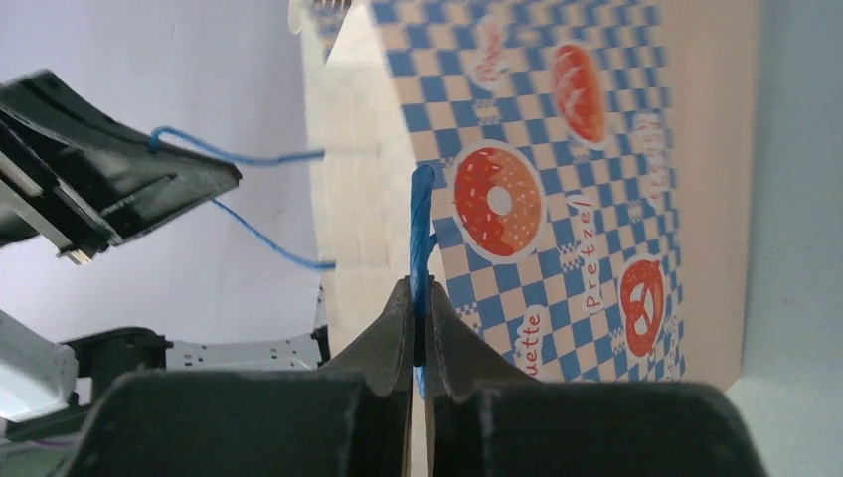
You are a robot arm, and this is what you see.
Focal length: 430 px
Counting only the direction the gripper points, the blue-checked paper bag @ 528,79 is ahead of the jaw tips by 9.5 cm.
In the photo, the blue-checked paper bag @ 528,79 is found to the right of the gripper.
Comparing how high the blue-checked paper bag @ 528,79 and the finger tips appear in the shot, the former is higher.
